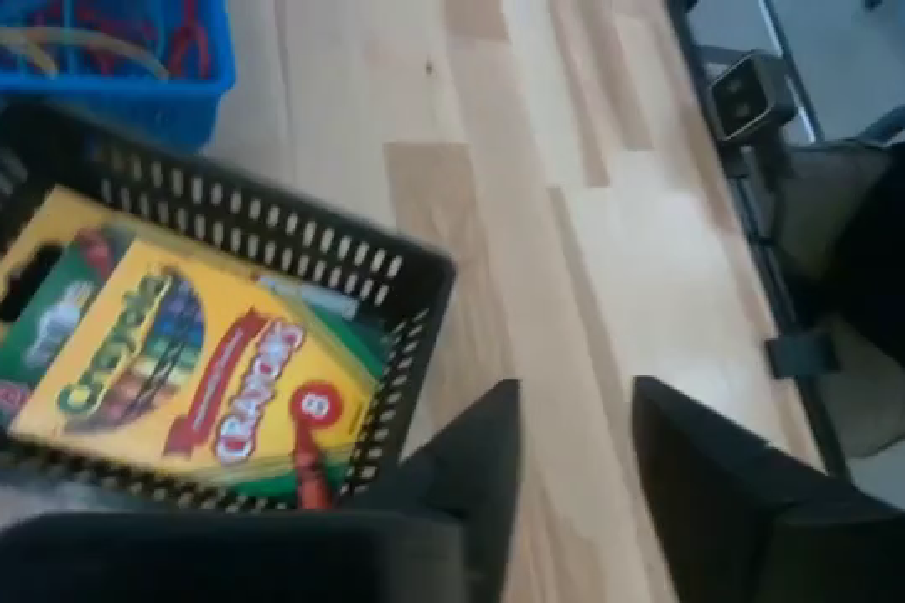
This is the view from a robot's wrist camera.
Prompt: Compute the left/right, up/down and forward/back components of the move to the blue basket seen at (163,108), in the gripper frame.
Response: left by 0.147 m, up by 0.057 m, forward by 0.115 m

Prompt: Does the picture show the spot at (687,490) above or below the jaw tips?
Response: below

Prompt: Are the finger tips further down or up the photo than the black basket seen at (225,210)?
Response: down

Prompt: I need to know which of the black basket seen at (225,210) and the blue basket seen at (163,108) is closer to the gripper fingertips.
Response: the black basket

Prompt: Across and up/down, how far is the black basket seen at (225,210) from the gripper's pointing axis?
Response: left by 0.125 m, up by 0.021 m

